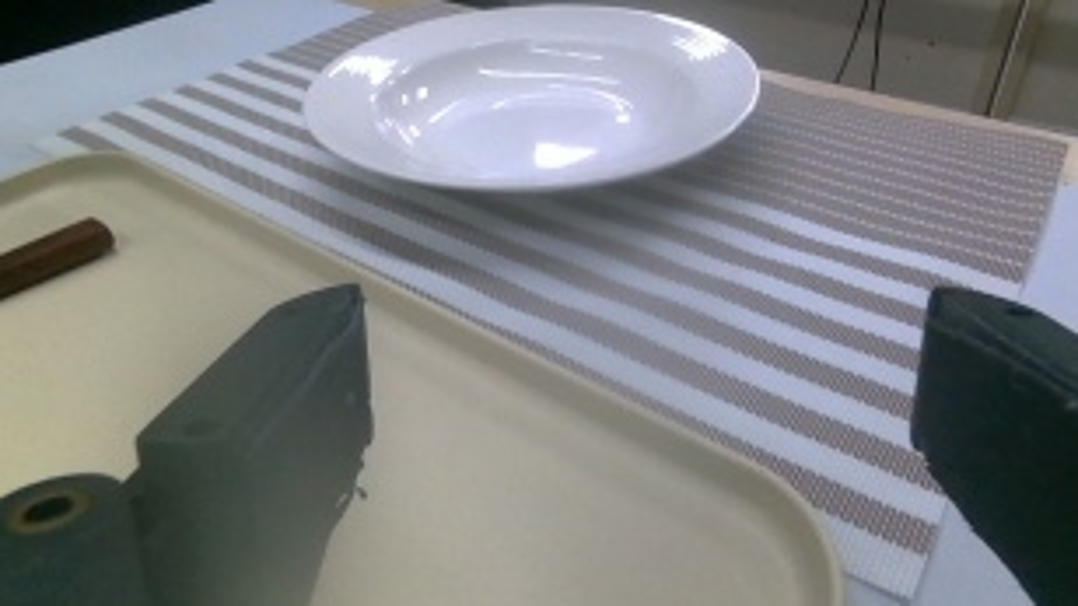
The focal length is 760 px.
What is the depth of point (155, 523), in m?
0.064
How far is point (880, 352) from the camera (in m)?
0.251
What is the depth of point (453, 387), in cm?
23.9
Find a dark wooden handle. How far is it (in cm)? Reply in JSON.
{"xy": [75, 243], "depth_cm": 29.6}
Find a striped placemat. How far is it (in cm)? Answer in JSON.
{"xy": [719, 281], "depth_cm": 28.3}
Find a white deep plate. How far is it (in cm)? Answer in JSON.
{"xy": [533, 96], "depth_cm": 40.7}
